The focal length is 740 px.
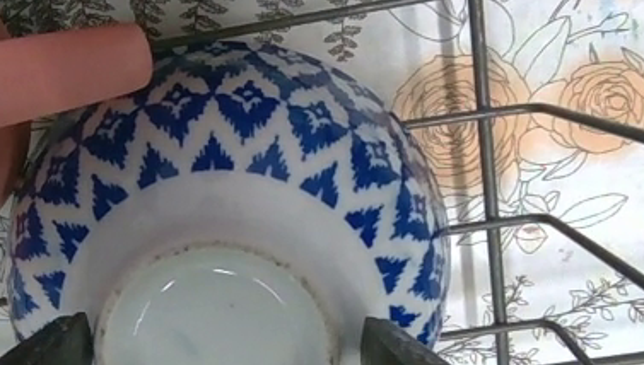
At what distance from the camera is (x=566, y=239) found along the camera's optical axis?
0.227m

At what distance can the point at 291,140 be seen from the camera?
0.491 feet

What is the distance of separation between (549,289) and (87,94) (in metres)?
0.155

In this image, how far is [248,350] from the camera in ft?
0.457

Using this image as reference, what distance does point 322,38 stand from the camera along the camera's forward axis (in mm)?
207

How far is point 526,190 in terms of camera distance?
222 millimetres

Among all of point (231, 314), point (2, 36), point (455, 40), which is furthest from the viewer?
point (455, 40)

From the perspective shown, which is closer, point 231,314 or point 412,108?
point 231,314

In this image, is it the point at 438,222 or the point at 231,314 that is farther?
the point at 438,222

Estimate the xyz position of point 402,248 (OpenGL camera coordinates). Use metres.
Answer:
(0.016, -0.014, -0.157)

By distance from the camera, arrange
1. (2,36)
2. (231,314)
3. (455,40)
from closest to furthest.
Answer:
(231,314)
(2,36)
(455,40)

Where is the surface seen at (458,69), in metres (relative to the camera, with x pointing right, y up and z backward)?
(0.037, 0.031, -0.213)

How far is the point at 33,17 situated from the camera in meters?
0.199

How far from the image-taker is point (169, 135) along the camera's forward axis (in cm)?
14.7

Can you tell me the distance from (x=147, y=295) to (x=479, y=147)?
0.118m

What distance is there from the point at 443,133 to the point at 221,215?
96 millimetres

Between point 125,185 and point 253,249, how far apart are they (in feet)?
0.100

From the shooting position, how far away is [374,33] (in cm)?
20.8

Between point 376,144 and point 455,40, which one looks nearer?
point 376,144

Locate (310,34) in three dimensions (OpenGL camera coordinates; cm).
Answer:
(-0.4, 4.0, -20.7)

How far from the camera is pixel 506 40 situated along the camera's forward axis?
8.35 inches

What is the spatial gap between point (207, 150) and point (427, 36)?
3.50 inches

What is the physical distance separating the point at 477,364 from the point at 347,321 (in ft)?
0.341
